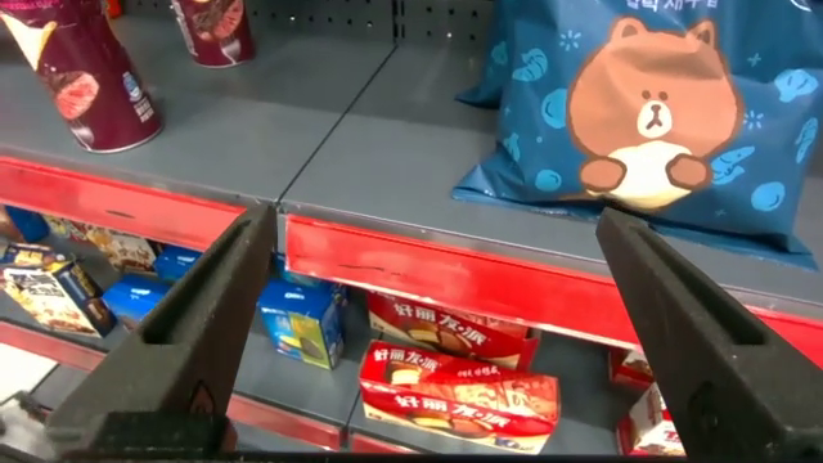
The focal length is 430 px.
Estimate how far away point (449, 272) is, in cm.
26.7
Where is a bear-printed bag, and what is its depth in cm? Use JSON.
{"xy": [661, 104], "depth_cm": 23.4}
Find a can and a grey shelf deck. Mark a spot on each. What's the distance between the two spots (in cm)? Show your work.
Can: pixel (75, 53), depth ≈ 29.0 cm
Grey shelf deck: pixel (409, 139), depth ≈ 35.0 cm
Offset in the image plane ≈ 23.2 cm
Depth offset = 35.0 - 29.0 = 6.0 cm
Total distance = √(offset in the image plane² + depth offset²) = √(23.2² + 6.0²) = 24.0 cm
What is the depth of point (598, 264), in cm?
25.2
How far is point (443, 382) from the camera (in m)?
0.521
